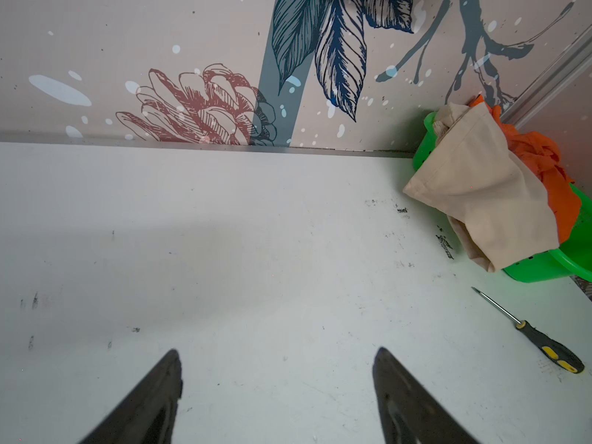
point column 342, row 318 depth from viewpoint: 328 mm
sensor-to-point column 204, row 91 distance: 384 mm
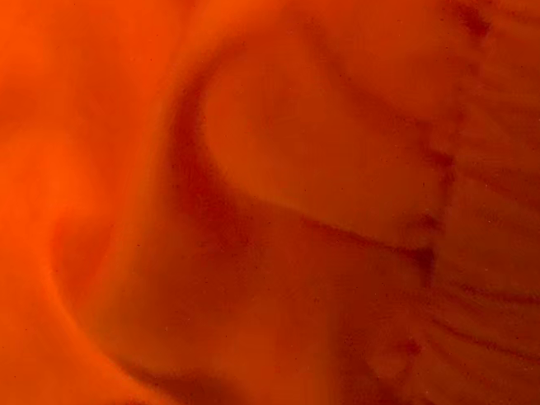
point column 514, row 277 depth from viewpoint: 91 mm
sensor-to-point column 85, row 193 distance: 108 mm
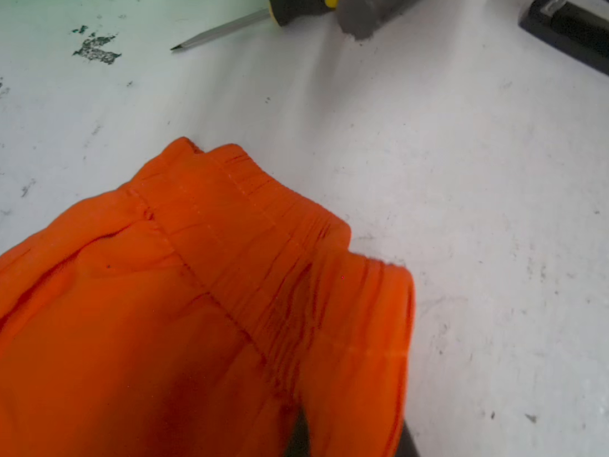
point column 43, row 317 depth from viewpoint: 173 mm
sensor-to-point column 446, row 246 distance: 149 mm
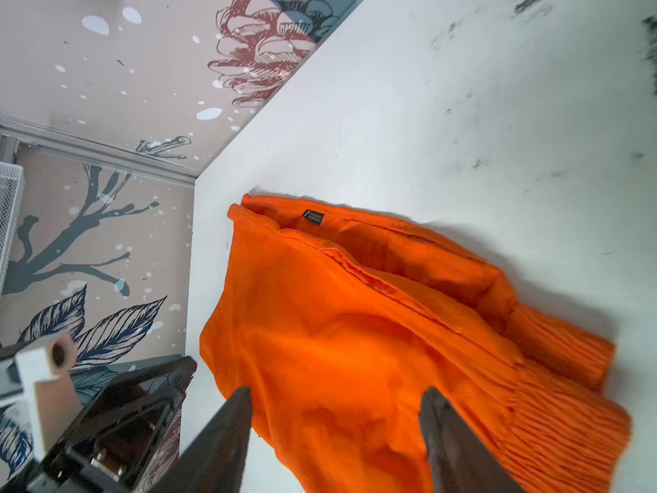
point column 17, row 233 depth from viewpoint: 590 mm
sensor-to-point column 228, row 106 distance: 573 mm
